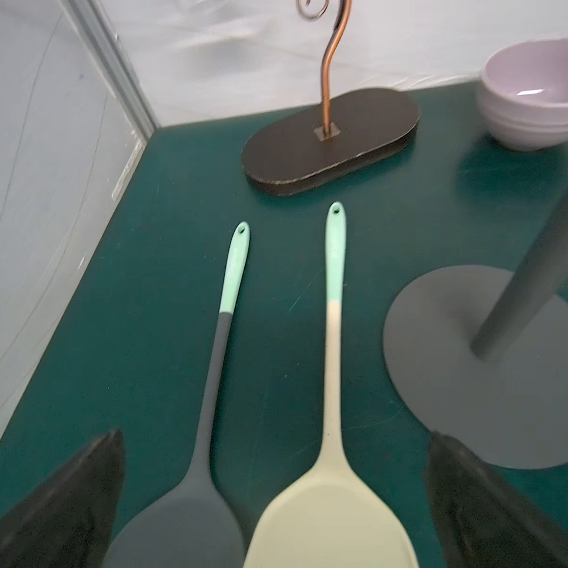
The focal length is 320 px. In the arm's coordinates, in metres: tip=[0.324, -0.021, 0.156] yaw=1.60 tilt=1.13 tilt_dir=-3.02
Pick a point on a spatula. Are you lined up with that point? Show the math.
Spatula: pixel (327, 525)
Spot straight below the gripper: (314, 495)
Gap right in the image ~ 0.007 m
Gap up in the image ~ -0.014 m
Image right, in the arm's axes = (cos(yaw), sin(yaw)) = (cos(1.60), sin(1.60)) = (-0.029, 1.000)
Image up, in the arm's axes = (-sin(yaw), cos(yaw)) = (-1.000, -0.029)
Move = gap right * image right + gap up * image up = 0.007 * (-0.029, 1.000) + (-0.014) * (-1.000, -0.029) = (0.014, 0.007) m
New position = tip + move = (0.324, -0.021) + (0.014, 0.007) = (0.338, -0.014) m
Length of the move = sqrt(0.014**2 + 0.007**2) = 0.016 m
Lined up (within 0.02 m)? 0.016 < 0.02, so yes
